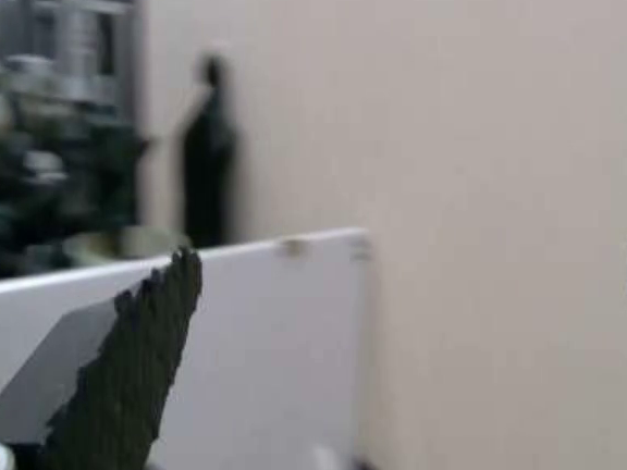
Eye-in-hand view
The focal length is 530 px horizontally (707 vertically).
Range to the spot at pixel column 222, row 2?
Depth: 1.367 meters.
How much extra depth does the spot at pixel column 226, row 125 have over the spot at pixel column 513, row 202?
Close to 0.694 meters.
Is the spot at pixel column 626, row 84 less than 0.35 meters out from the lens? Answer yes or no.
no
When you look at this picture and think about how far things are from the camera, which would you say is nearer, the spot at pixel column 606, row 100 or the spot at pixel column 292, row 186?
It's the spot at pixel column 606, row 100.
